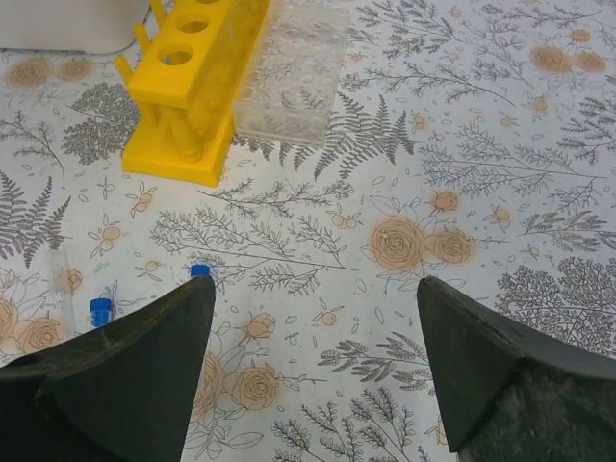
### What's the distance from my viewpoint to the point at (519, 44)?
approx. 0.414 m

### Based on this photo, what's the distance between the point at (147, 203) and the point at (519, 44)?
approx. 0.387 m

### Does the point at (215, 395) fall at a range of less than 0.14 m from the camera?
no

### If I drew a straight line from the point at (506, 263) to the point at (253, 89), how long would it be?
approx. 0.259 m

### hey which is further back, the point at (253, 89) or the point at (147, 203)
the point at (253, 89)

